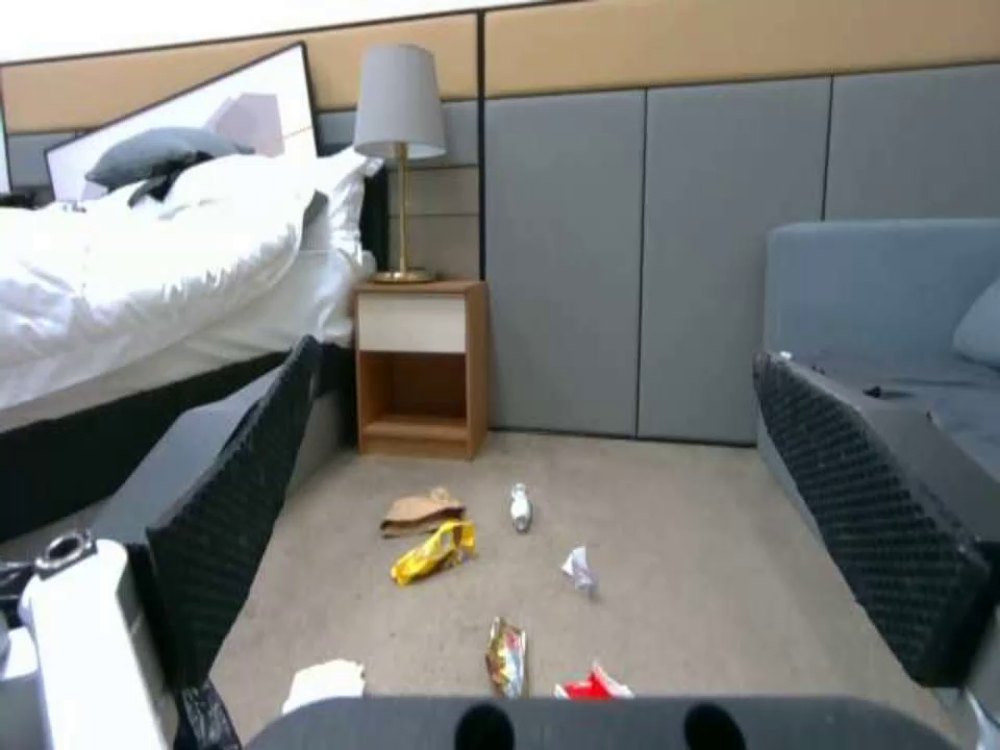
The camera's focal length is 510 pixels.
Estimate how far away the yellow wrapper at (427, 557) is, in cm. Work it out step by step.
Real span ~ 19.1 cm
Endpoints: (392, 579), (474, 529)
Span in the image = sqrt((474 - 392)**2 + (579 - 529)**2) = 96 px
Depth = focal length * real span / span in the image = 510 * 19.1 / 96 = 101.5 cm
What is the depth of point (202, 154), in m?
1.44
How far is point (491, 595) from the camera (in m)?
1.00
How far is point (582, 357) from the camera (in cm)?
181.1
